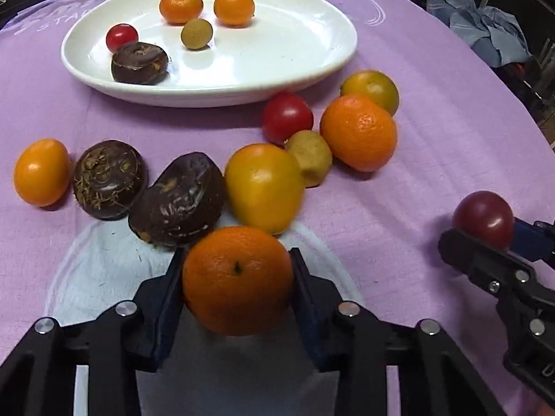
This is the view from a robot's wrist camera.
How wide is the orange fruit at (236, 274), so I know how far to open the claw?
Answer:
0.041 metres.
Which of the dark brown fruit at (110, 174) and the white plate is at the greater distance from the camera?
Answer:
The white plate.
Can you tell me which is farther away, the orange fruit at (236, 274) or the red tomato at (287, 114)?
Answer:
The red tomato.
